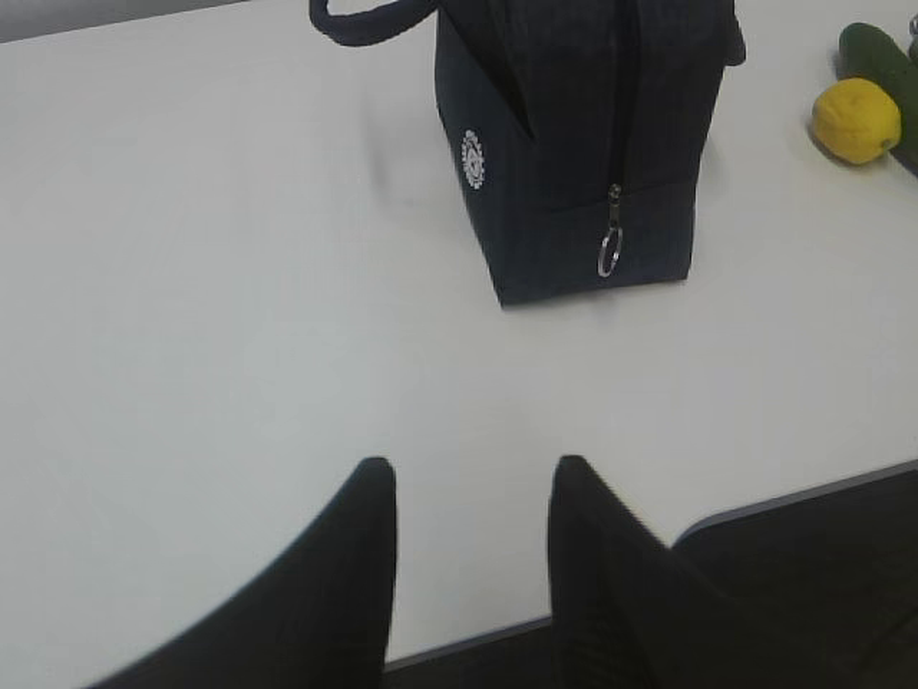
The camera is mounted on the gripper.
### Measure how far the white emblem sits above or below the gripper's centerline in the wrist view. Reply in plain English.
Offset is 1.7 centimetres up.

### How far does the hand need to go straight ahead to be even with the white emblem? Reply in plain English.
I'd say 31.6 centimetres.

